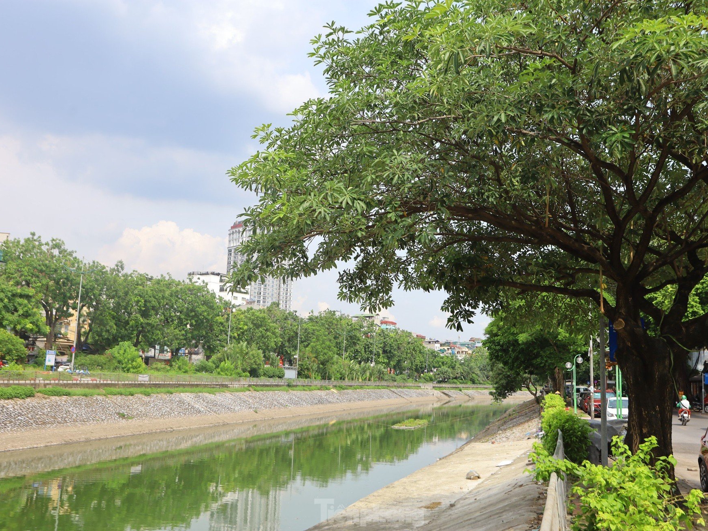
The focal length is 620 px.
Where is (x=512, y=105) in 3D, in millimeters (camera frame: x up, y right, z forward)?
(1899, 1883, 7377)

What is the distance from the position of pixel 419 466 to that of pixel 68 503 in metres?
15.8

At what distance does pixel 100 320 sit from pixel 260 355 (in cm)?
1633

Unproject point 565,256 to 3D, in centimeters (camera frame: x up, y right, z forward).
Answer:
(18, 401, 1174)

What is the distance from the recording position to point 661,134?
8.06m

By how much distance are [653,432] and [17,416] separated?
29546 mm

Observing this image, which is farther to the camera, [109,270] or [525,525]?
[109,270]

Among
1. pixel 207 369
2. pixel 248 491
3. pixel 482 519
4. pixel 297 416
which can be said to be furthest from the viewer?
pixel 207 369

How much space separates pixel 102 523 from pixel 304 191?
14.0 meters

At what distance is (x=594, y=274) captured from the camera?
1197 centimetres

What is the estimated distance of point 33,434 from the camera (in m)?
29.3

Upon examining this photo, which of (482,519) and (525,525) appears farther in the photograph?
(482,519)

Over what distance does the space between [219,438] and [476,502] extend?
25199mm

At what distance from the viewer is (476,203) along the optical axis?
9293mm

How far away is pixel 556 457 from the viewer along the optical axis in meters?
8.42

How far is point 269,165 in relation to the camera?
869cm

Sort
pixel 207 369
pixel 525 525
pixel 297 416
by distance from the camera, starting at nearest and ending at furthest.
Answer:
pixel 525 525
pixel 297 416
pixel 207 369

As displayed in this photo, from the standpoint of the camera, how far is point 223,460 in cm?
2900

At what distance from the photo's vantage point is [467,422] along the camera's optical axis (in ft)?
179

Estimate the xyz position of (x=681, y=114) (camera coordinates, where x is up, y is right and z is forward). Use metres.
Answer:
(1.91, 4.14, 7.80)

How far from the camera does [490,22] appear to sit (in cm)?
702

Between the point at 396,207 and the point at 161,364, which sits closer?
the point at 396,207

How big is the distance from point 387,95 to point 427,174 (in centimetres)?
122
